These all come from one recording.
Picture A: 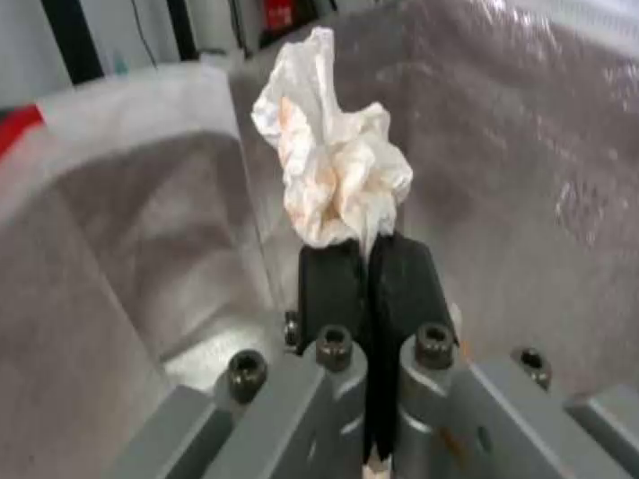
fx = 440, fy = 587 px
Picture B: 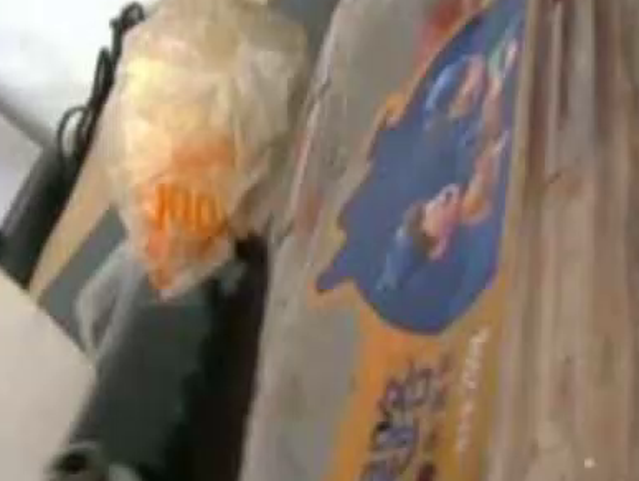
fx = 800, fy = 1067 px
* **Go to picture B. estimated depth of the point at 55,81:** 92.2cm
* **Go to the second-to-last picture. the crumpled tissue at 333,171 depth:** 12.6cm
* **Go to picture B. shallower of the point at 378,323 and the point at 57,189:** the point at 378,323
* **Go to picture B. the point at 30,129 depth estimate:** 97.1cm
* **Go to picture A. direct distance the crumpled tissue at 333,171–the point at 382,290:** 3.2cm
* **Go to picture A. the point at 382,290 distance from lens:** 10.9cm
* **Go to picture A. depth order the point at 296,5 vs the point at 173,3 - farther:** the point at 296,5
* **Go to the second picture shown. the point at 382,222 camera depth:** 15.9cm
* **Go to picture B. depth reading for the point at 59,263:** 65.7cm
